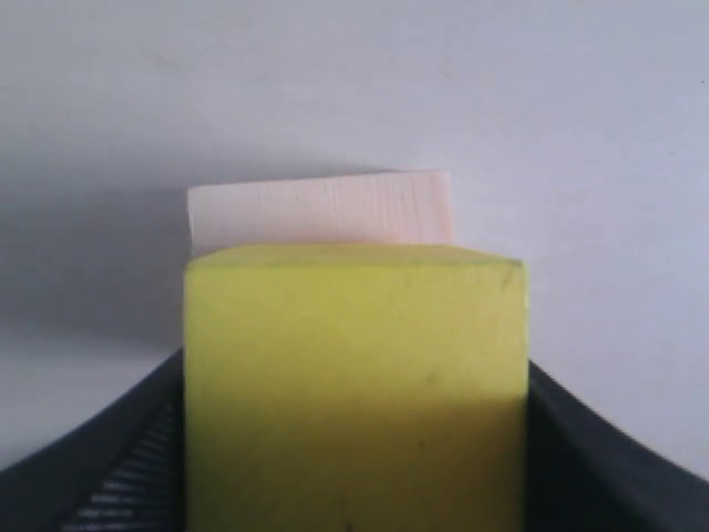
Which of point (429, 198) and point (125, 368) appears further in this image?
point (125, 368)

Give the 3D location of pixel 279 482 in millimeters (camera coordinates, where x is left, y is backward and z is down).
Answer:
(13, -100, 44)

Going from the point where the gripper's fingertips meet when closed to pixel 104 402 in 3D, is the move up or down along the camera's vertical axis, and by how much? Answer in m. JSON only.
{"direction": "down", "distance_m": 0.040}

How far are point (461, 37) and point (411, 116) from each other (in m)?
0.040

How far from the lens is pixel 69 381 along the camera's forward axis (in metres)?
0.244

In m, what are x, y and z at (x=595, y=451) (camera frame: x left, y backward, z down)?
(-0.034, -0.078, 0.030)

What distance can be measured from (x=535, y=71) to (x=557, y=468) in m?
0.197

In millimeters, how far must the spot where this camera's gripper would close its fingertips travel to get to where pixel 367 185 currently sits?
65

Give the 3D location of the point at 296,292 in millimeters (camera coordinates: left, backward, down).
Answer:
(10, -97, 9)

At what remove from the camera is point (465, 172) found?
0.801 ft

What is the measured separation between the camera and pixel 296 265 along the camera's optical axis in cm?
9.9

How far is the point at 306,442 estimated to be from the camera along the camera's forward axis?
0.100 m

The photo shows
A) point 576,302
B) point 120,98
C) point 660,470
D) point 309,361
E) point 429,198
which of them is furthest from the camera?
point 576,302

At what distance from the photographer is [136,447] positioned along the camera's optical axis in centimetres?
7.8

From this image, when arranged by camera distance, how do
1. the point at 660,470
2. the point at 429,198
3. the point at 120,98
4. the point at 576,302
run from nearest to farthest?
the point at 660,470 → the point at 429,198 → the point at 120,98 → the point at 576,302

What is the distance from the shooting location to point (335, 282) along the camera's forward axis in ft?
0.322

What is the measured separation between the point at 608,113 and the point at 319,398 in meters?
0.208

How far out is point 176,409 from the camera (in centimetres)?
9.3

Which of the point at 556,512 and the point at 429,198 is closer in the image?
the point at 556,512

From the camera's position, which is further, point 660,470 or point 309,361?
point 309,361

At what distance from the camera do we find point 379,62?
0.773ft

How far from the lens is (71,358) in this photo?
0.242 meters

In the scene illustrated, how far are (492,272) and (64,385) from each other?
0.218 m

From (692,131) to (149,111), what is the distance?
240 mm

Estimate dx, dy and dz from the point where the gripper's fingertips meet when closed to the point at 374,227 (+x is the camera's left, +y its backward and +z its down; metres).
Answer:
(-0.005, -0.043, -0.036)

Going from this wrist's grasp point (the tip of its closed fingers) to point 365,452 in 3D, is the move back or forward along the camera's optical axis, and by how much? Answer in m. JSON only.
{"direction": "back", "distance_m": 0.019}

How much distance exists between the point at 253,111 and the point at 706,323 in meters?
0.232
